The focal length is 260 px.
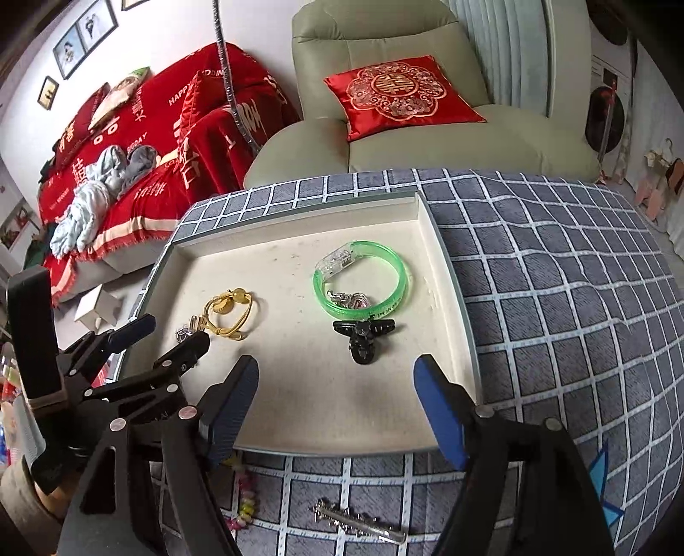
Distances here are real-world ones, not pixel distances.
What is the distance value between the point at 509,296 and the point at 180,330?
298mm

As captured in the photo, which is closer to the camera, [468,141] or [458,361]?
[458,361]

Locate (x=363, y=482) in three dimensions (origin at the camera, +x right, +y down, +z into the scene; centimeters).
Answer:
(1.8, 11.8, 13.2)

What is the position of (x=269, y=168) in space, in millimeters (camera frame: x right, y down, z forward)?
(-150, -281, 540)

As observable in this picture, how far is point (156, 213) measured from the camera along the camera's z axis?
2.584 feet

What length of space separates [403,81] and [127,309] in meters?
1.67

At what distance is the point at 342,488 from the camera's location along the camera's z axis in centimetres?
13.2

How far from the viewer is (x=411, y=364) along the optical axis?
170 millimetres

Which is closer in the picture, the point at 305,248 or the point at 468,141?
the point at 305,248

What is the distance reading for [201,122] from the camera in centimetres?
60.0

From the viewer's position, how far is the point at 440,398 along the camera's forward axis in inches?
3.31

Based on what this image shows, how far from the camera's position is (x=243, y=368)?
101 mm

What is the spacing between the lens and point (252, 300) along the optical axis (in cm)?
21.9

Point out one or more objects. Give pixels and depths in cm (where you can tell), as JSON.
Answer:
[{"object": "shallow cream rectangular tray", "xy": [460, 342], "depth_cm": 15.2}, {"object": "translucent green plastic bangle", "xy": [364, 278]}, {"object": "grey checked cloth", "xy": [555, 299], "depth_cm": 16.5}]

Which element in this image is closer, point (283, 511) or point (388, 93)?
point (283, 511)

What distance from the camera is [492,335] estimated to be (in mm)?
167

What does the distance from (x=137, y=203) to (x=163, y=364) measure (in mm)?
1032

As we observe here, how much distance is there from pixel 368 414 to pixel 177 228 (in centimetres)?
37.4
